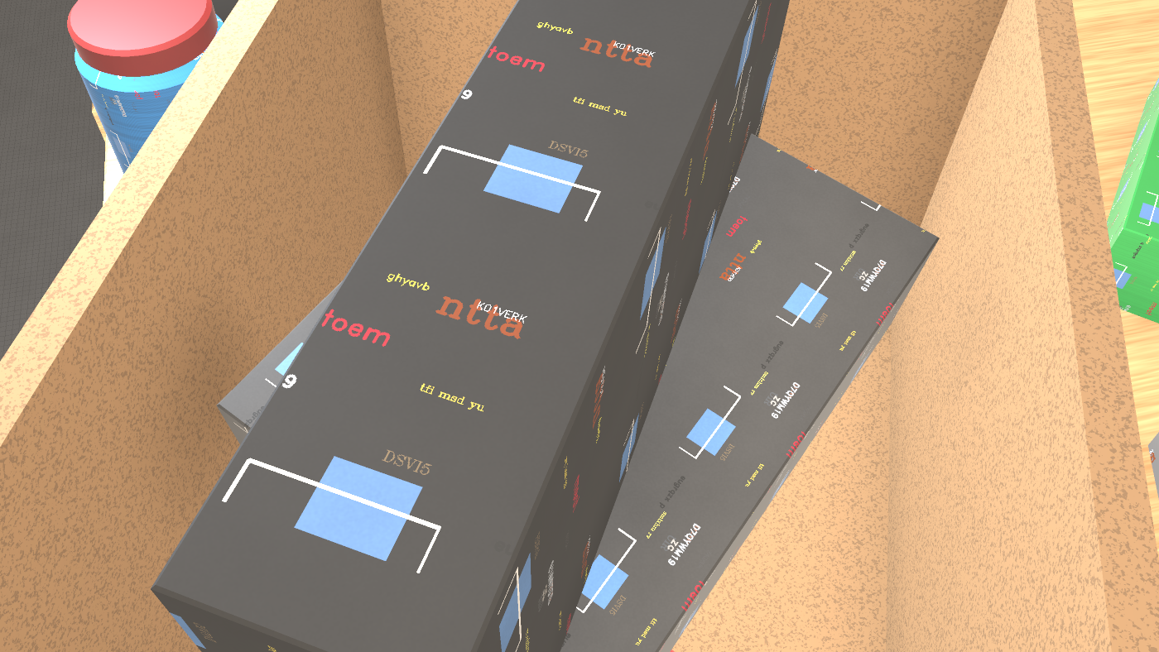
In this picture, how far from the camera is the spot at pixel [863, 163]?
(A) 52 cm
(B) 32 cm
(C) 85 cm
(D) 139 cm

A

For this image, is the spot at pixel [87, 619] less than 50 cm away from the camera?
(A) No
(B) Yes

B

Can you tell if the spot at pixel [51, 176] is more than 90 cm away from the camera?
(A) No
(B) Yes

B

camera to the spot at pixel [221, 357] distance pls
(A) 39 cm
(B) 24 cm

A

Which one is less deep in the scene, the spot at pixel [740, 352] or the spot at pixel [930, 133]?
(A) the spot at pixel [930, 133]
(B) the spot at pixel [740, 352]

B

What distance separates the spot at pixel [1007, 476] from the camera?
(A) 21 cm
(B) 34 cm

B

How far would I have to move to get from the spot at pixel [930, 133] to the spot at pixel [87, 619] in a straight line?
(A) 22 cm
(B) 40 cm

B

